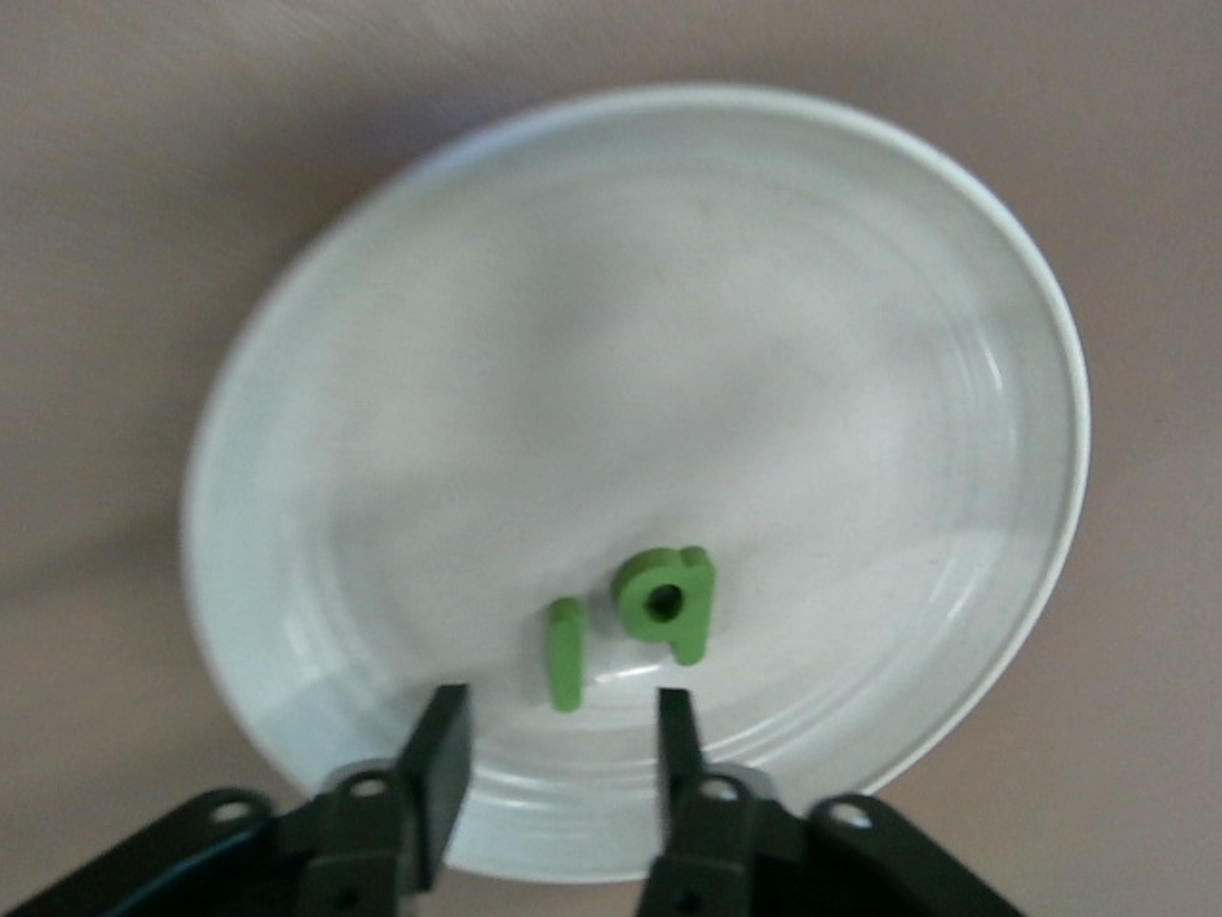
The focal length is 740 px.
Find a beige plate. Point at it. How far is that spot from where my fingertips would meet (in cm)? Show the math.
Where the fingertips would meet: pixel (567, 730), depth ≈ 16.4 cm
Beige plate: pixel (631, 289), depth ≈ 15.5 cm
Forward = object depth − fingertip depth = 15.5 − 16.4 = -0.9 cm
Right of the fingertips ≈ 1.4 cm
Down from the fingertips ≈ -9.6 cm
Distance = √(forward² + right² + down²) = √((-0.9)² + 1.4² + (-9.6)²) = 9.7 cm
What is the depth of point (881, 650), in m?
0.205
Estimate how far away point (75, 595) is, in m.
0.167
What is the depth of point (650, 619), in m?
0.183
